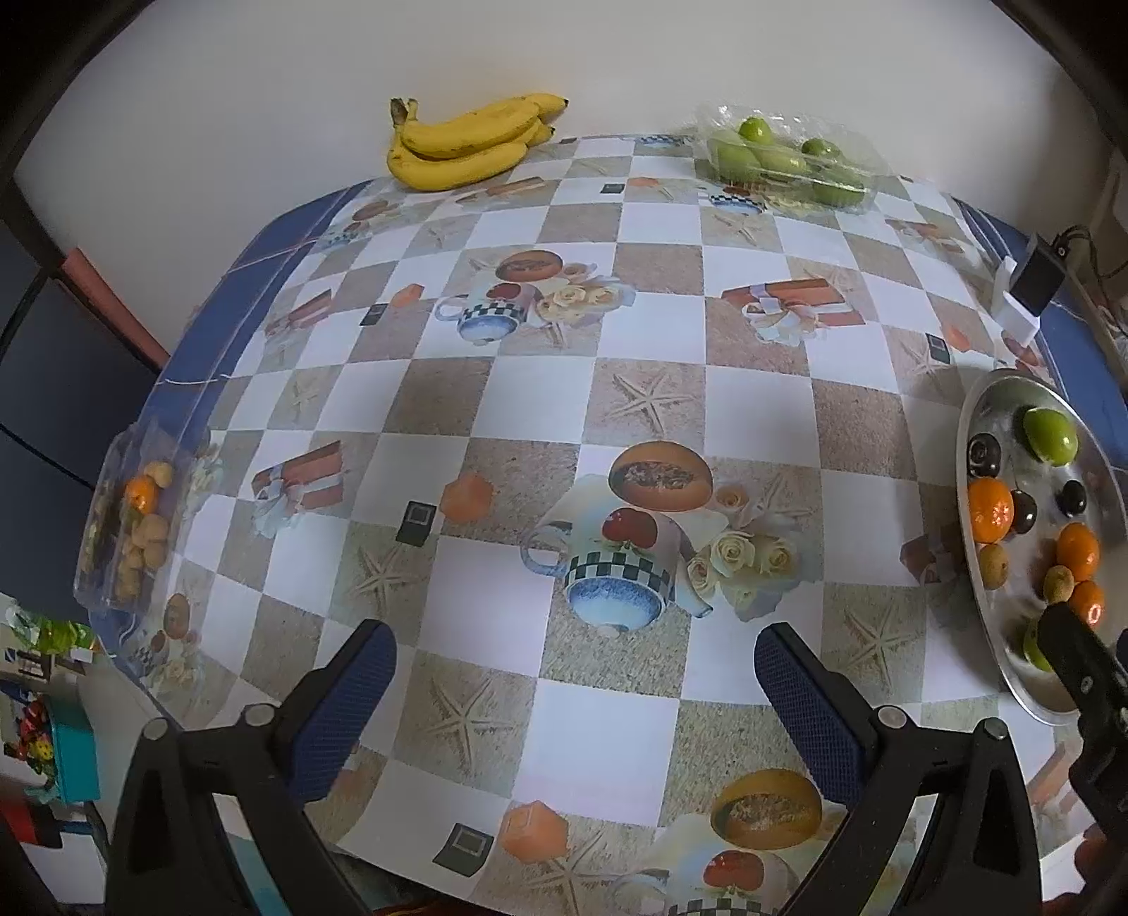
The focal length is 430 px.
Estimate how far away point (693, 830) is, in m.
0.15
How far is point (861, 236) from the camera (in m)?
0.27
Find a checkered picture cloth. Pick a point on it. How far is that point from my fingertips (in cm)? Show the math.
Where the fingertips would meet: pixel (570, 608), depth ≈ 13.1 cm
Checkered picture cloth: pixel (617, 564), depth ≈ 20.5 cm
Forward = object depth - fingertip depth = 20.5 - 13.1 = 7.4 cm
Right of the fingertips ≈ 2.2 cm
Down from the fingertips ≈ -0.2 cm
Total distance = √(forward² + right² + down²) = √(7.4² + 2.2² + (-0.2)²) = 7.7 cm
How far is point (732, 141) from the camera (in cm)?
27.5
